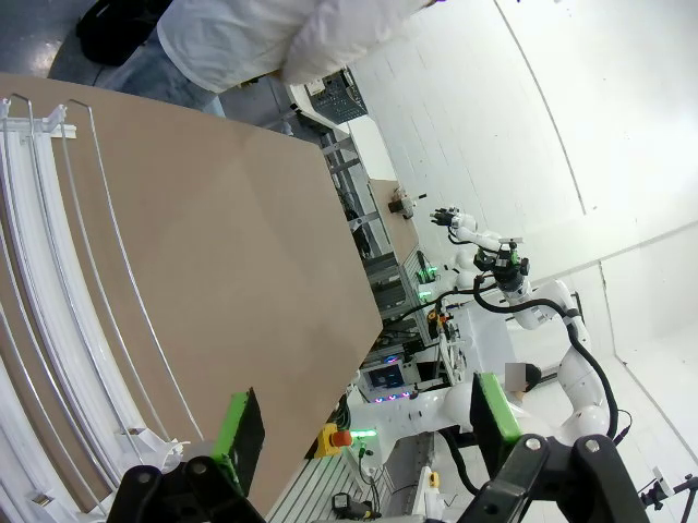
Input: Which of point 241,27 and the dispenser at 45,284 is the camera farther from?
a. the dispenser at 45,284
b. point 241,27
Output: b
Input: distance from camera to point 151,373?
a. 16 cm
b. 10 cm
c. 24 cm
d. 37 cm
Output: d
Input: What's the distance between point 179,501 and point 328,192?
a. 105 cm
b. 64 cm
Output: a
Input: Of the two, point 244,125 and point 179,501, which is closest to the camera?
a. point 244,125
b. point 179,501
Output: b
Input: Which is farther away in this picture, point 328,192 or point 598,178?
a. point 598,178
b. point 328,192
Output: a
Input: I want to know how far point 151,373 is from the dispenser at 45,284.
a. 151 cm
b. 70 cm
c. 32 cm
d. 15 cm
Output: d
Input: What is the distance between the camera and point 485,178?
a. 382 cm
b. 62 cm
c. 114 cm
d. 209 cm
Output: a
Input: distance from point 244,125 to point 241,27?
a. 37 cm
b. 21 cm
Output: b
